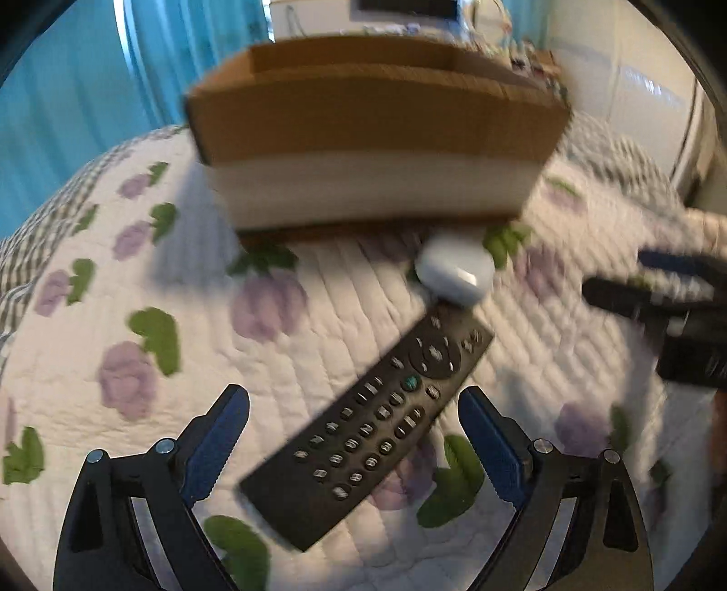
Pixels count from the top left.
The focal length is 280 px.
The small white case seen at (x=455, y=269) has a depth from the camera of 0.150 m.
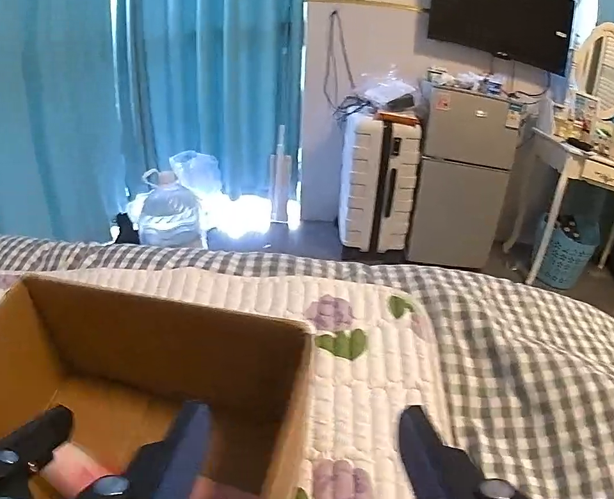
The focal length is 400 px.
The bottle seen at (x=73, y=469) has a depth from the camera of 0.194 m.
